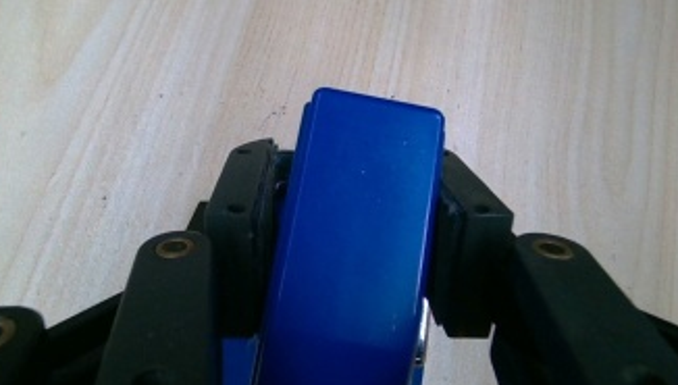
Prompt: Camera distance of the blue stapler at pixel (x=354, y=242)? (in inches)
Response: 3.1

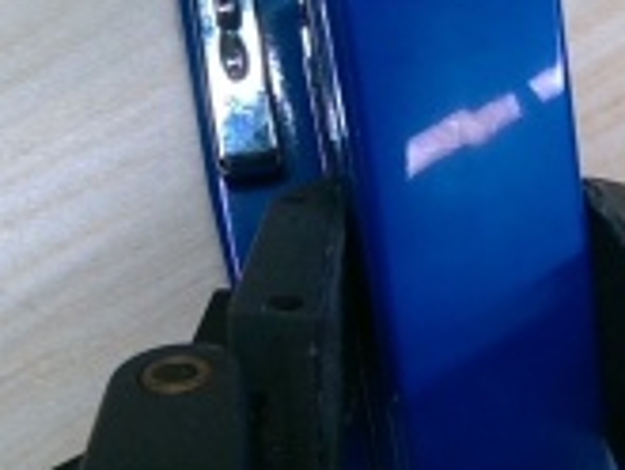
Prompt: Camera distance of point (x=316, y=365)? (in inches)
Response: 3.0

